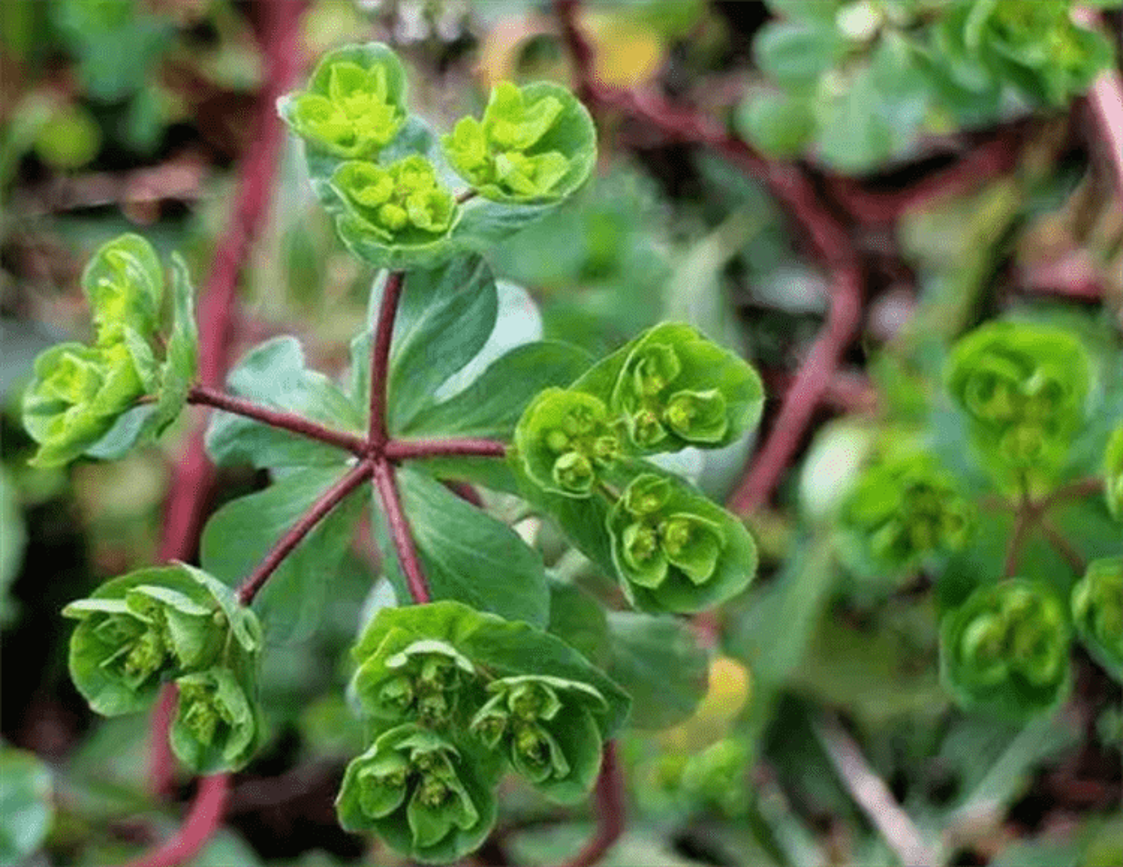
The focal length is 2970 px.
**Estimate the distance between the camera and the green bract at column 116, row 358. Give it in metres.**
0.273 meters

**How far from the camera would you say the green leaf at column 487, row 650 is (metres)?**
0.264 meters

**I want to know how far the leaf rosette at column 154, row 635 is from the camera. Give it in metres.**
0.267 meters

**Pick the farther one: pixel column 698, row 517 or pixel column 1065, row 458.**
pixel column 1065, row 458

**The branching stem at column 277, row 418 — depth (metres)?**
0.280 meters

